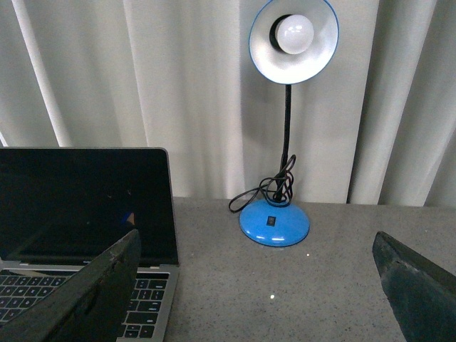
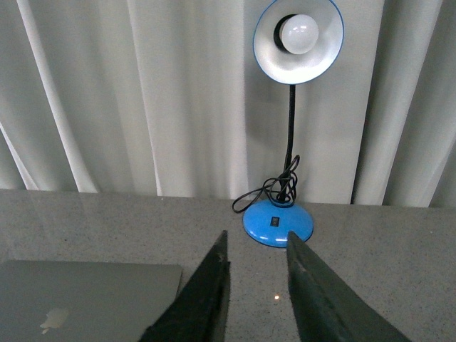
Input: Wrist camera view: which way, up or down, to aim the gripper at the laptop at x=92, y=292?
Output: down
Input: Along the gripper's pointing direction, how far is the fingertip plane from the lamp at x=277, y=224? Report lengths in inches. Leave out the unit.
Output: 12.9
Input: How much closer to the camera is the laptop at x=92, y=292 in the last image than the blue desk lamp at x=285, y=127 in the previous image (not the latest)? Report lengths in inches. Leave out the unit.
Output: 3.7
